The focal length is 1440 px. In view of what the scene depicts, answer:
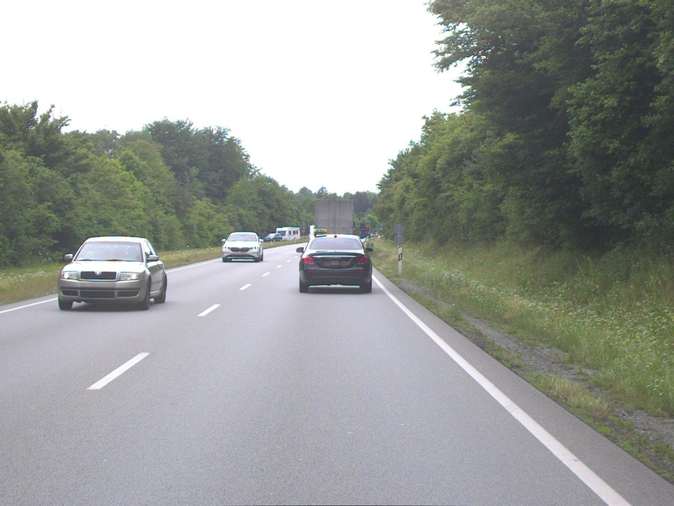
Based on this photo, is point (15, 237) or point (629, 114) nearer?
point (629, 114)

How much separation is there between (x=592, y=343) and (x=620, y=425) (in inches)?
323

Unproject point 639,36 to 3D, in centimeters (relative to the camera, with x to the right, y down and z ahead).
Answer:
(580, -412, 2772)

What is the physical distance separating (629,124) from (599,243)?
1124 cm

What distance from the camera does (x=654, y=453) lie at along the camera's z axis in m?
10.1

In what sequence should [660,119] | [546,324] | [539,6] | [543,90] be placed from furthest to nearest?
[543,90] > [539,6] > [660,119] > [546,324]

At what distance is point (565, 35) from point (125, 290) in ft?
37.7

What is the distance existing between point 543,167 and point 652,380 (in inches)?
1000

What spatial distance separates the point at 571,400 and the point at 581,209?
23561mm

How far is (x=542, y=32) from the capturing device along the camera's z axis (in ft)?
114

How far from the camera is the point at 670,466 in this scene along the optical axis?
31.6 feet

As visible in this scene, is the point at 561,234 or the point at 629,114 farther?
the point at 561,234

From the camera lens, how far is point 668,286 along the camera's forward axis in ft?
89.9

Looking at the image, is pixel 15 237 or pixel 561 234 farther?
pixel 15 237

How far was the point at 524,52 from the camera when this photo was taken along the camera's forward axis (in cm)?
3623

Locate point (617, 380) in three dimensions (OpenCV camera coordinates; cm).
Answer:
(283, 127, 1458)

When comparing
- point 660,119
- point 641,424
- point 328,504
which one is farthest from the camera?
point 660,119

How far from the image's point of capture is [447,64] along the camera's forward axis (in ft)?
129

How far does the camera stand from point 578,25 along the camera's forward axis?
2994cm

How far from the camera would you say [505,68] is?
38.5m

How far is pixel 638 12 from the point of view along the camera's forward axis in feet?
91.3

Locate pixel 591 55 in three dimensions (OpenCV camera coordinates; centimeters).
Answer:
(578, -445, 3278)

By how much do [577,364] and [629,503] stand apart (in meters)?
9.25
